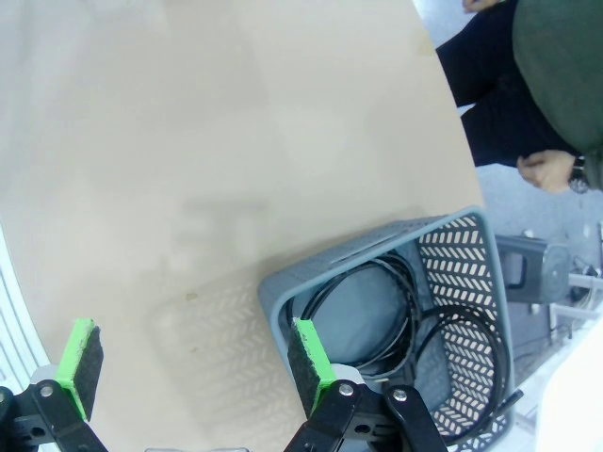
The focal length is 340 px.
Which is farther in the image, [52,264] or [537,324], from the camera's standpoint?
[537,324]

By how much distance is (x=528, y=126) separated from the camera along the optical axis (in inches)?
18.34

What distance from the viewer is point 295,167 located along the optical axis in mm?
357

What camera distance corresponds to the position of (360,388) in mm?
95

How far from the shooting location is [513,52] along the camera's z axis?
43.5 cm

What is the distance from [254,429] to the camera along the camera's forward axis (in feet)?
1.168

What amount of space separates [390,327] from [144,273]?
289 millimetres

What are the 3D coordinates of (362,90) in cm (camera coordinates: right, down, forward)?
(7.0, -16.5, 37.0)

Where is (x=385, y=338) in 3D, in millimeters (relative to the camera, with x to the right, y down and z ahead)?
(102, 129, 395)

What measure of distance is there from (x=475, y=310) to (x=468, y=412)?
0.160 meters

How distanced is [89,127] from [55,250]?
0.457 ft

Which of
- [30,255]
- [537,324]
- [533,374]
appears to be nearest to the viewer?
[30,255]

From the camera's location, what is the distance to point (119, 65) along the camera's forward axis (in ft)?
1.029

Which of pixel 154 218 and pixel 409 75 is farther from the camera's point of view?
pixel 409 75

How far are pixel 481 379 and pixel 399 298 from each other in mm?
151

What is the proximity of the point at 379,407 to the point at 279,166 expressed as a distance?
0.958 feet

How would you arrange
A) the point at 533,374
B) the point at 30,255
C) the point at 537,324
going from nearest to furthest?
the point at 30,255, the point at 533,374, the point at 537,324

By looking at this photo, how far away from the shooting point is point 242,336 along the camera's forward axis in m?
0.350

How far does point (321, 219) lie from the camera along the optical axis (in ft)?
1.194

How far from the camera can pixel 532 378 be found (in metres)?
1.049

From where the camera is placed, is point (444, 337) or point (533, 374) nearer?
point (444, 337)

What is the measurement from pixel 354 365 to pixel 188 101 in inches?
13.88

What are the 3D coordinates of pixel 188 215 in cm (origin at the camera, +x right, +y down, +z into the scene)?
(-11.5, -1.8, 33.6)
